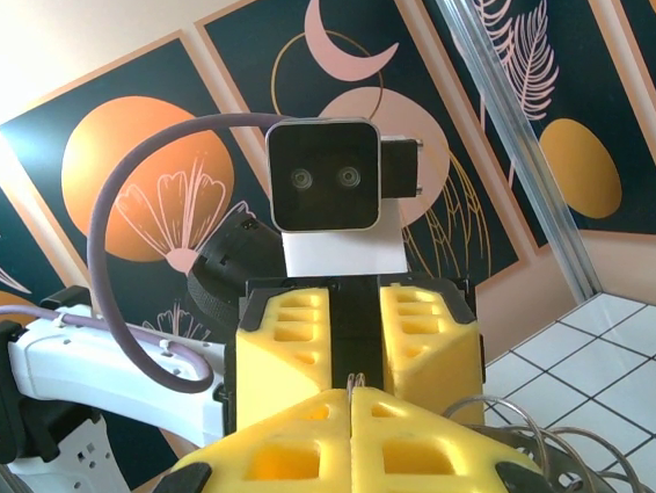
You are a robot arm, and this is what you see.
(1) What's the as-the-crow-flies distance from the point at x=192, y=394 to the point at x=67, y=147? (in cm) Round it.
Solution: approximately 59 cm
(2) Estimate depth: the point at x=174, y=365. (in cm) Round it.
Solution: approximately 31 cm
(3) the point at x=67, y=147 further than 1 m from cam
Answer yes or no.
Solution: no
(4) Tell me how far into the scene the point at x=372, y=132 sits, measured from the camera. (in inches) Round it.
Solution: approximately 7 in
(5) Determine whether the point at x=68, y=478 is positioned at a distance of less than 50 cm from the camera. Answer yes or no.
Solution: yes
